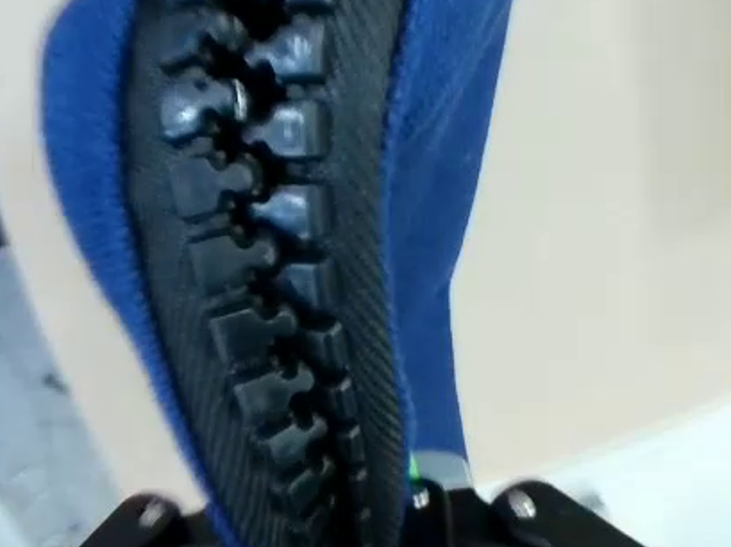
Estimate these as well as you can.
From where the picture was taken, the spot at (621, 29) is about 32.2 centimeters away.
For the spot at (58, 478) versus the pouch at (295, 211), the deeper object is the spot at (58, 478).
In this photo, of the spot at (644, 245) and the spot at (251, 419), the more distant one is the spot at (644, 245).
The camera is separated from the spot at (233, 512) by 7.6 centimeters.
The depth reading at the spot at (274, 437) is 7.4 centimeters.
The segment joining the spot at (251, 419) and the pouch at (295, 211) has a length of 2.5 centimeters.
